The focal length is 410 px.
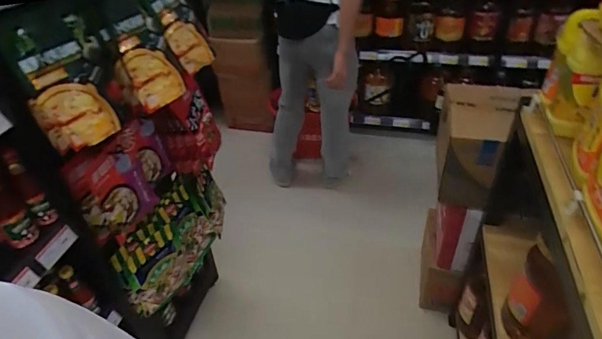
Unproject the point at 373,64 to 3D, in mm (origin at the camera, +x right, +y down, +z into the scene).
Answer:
(323, -468, 1838)

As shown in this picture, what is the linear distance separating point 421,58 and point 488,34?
0.300 meters

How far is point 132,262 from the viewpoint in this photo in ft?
3.365

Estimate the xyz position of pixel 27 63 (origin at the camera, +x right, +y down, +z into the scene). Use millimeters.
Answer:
(-469, -181, 704)

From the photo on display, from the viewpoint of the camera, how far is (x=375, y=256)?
5.497 feet

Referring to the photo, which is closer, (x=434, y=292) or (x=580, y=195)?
(x=580, y=195)

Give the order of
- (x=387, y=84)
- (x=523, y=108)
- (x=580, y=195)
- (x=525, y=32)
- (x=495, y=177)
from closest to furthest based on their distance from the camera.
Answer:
(x=580, y=195) < (x=523, y=108) < (x=495, y=177) < (x=525, y=32) < (x=387, y=84)

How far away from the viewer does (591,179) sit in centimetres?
63.3

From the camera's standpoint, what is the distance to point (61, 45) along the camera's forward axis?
0.748 meters

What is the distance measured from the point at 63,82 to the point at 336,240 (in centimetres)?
133.5

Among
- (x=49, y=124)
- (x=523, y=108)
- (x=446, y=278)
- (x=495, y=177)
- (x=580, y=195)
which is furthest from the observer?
(x=446, y=278)

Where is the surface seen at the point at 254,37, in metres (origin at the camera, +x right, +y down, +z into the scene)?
(-0.194, -0.550, 1.713)

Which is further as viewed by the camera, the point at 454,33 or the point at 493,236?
the point at 454,33

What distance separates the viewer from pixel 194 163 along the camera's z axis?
1110mm

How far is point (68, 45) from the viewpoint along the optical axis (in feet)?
2.482

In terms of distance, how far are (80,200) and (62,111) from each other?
21.0 centimetres

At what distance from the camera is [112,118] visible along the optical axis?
79.4cm

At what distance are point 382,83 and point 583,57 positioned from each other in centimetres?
130.6

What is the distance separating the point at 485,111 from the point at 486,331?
58.8 centimetres

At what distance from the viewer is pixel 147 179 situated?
103.0 cm

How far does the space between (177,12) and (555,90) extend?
84.2 centimetres

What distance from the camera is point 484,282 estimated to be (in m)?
1.119
